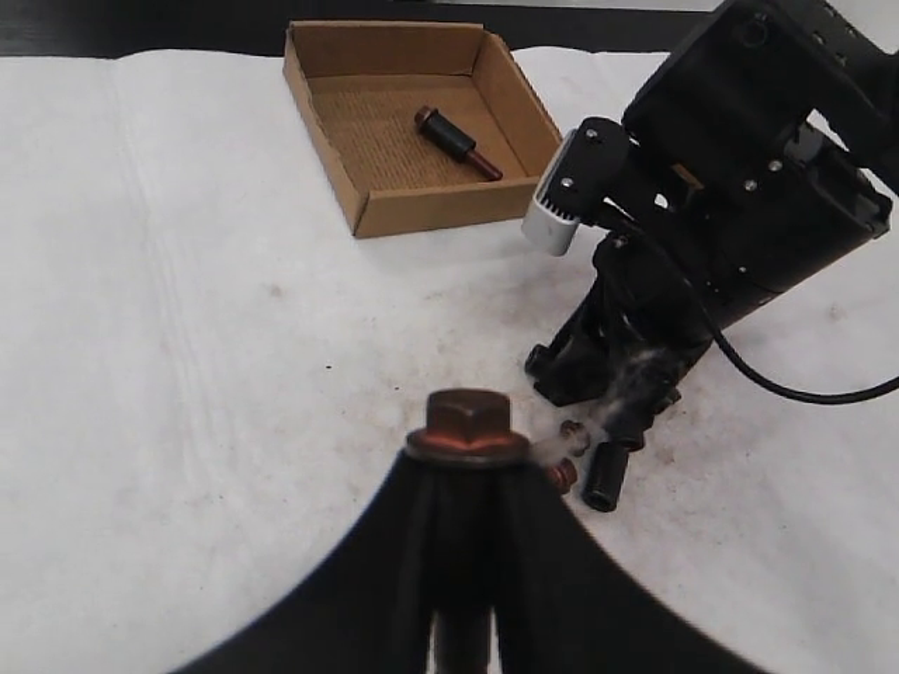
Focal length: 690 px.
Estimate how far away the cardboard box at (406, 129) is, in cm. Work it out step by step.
Physical size ≈ 17.1 cm
Opposite edges: (309, 129), (556, 129)
Size in the image = 556 - 309 = 247 px
Distance from the camera = focal length * physical size / size in the image = 690 * 17.1 / 247 = 47.8 cm
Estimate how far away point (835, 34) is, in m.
0.26
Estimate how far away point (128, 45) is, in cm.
45.7
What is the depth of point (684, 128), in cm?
29.1
